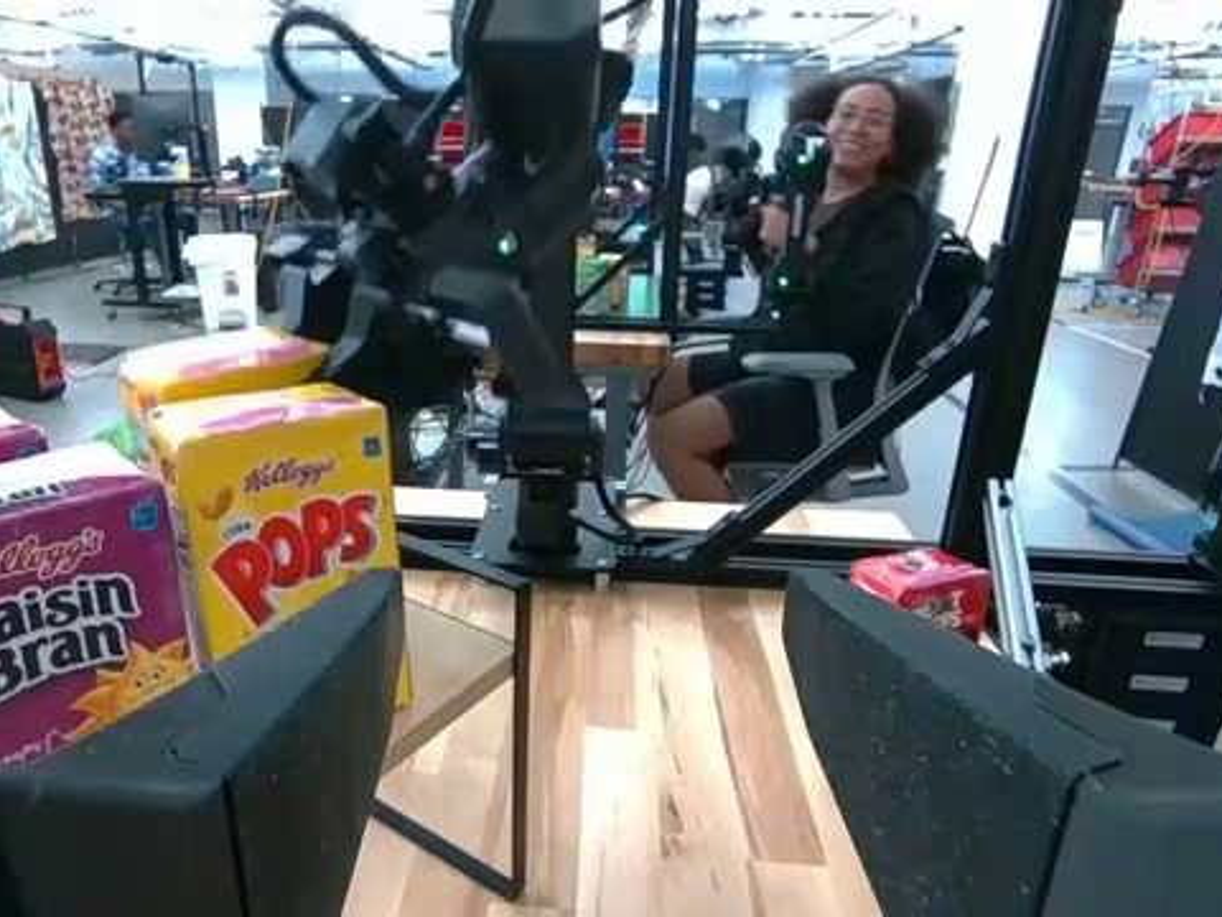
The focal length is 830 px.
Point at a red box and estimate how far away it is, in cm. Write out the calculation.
Pixel: (922, 582)
Edge pixels: (866, 558), (986, 607)
Span in the image = sqrt((986 - 866)**2 + (607 - 558)**2) = 130 px
True span ~ 7.6 cm
Depth = focal length * true span / span in the image = 830 * 7.6 / 130 = 48.5 cm
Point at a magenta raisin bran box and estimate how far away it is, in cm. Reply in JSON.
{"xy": [19, 622], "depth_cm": 21.1}
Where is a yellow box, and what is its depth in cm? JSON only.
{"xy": [273, 457], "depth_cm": 27.3}
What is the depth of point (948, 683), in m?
0.07
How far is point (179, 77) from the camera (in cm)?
463.2
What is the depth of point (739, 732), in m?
0.54
